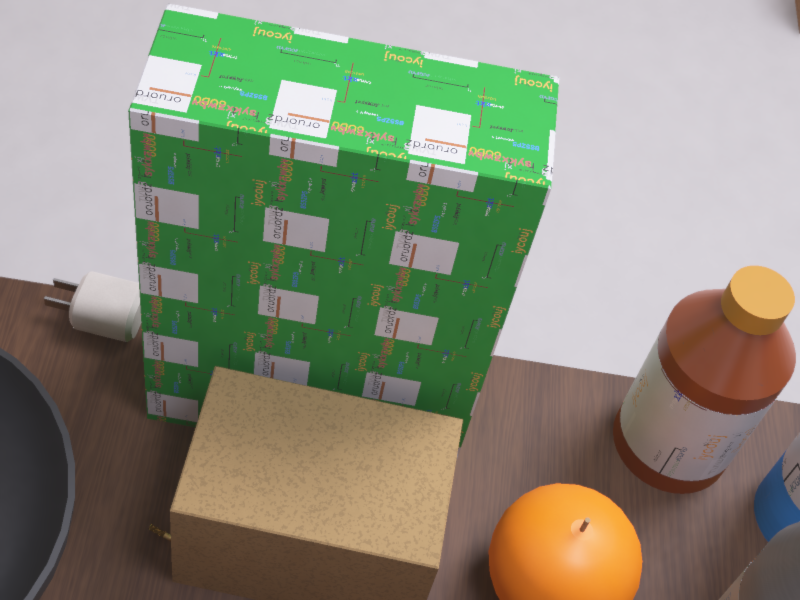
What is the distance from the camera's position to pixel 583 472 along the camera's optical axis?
26.00 inches

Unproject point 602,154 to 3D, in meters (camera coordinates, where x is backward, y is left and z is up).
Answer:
(-1.801, -0.291, 0.209)

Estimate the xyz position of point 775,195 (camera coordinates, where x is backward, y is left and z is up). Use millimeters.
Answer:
(-1799, -538, 150)

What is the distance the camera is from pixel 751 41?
6.528 feet

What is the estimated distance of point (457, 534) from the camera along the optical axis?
630 mm

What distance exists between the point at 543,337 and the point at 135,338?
0.982 metres

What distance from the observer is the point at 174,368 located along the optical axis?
23.71 inches

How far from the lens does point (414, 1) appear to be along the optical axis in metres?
1.940

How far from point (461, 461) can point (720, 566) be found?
0.142 metres

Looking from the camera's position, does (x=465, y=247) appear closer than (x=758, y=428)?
Yes

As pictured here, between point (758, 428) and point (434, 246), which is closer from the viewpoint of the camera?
point (434, 246)

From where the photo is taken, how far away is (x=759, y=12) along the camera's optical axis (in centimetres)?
203.5

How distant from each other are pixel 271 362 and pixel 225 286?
5.8 cm

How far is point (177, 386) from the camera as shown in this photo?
615 mm

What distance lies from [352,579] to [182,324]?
13.8 centimetres

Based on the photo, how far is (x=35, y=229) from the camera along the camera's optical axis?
1593 millimetres

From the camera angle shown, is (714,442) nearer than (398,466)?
No
